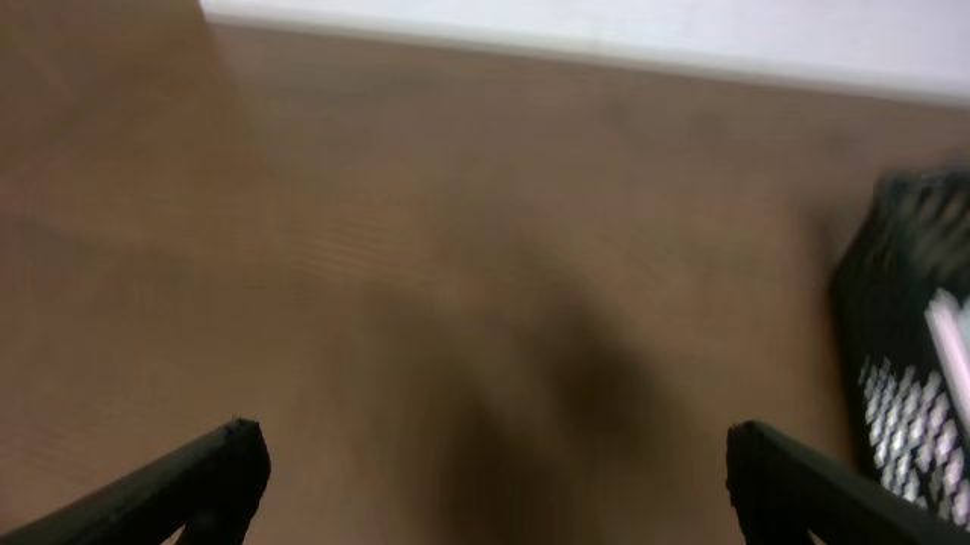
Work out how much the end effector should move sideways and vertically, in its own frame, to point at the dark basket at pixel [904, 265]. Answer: Go 21.7 cm to the right and 3.6 cm down.
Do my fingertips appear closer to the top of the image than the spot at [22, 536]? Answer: Yes.
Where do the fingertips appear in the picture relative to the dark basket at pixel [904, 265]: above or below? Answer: In the picture, the fingertips are below the dark basket at pixel [904, 265].
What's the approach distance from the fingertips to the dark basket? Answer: Still 15.9 cm.
